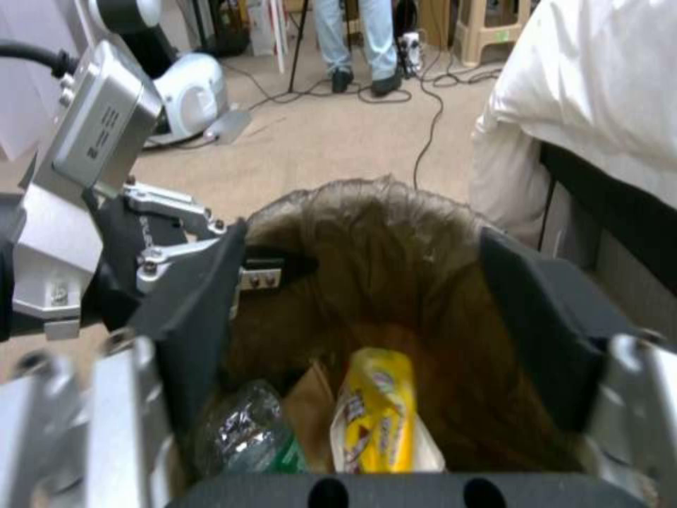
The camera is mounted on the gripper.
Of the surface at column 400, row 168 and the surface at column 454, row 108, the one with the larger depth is the surface at column 454, row 108.
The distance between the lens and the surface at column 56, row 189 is 0.16 m.
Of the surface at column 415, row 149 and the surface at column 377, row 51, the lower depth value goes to the surface at column 415, row 149.
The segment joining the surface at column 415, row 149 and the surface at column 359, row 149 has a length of 0.22 m.
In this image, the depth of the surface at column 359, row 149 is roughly 1.39 m.
